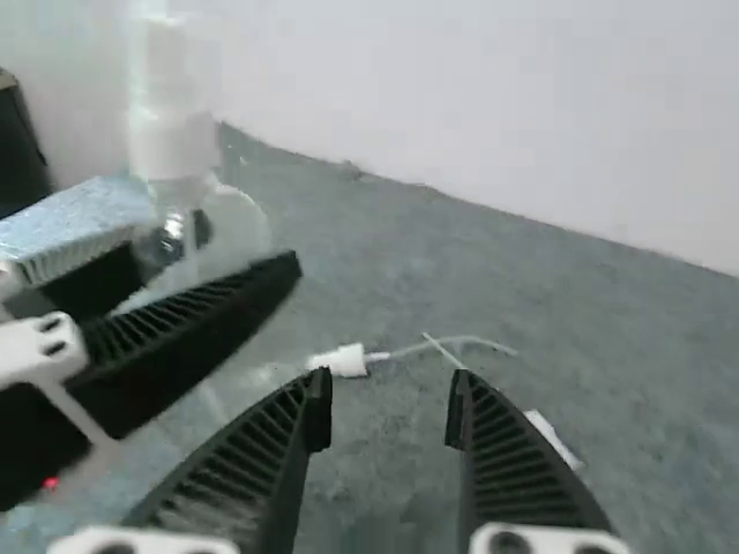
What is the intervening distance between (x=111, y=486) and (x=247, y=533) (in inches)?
11.49

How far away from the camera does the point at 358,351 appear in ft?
1.166

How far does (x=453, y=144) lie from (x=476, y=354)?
0.218 metres

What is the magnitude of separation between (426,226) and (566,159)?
0.129 meters

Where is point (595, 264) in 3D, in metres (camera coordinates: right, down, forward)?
(0.183, -0.008, 0.414)

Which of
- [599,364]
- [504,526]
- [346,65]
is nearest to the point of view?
[504,526]

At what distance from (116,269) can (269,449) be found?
116 mm

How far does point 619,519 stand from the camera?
0.887 ft

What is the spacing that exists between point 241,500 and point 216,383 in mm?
298

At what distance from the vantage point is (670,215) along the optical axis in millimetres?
406

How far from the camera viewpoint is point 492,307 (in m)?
0.391

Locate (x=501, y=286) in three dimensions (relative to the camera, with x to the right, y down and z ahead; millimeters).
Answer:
(108, 9, 408)

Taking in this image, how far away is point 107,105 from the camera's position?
0.822 m

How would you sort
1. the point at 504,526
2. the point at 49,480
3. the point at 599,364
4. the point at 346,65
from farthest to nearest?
the point at 346,65 > the point at 599,364 > the point at 49,480 > the point at 504,526

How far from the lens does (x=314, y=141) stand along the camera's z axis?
58.5 centimetres

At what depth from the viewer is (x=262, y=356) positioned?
1.253 feet

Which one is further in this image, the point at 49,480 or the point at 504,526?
the point at 49,480

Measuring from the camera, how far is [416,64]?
1.527 feet

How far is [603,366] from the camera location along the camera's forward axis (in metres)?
0.342

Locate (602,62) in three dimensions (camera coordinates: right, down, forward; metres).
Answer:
(0.172, -0.154, 0.379)

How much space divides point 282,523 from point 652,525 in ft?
0.835

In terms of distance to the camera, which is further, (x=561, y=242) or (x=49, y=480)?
(x=561, y=242)
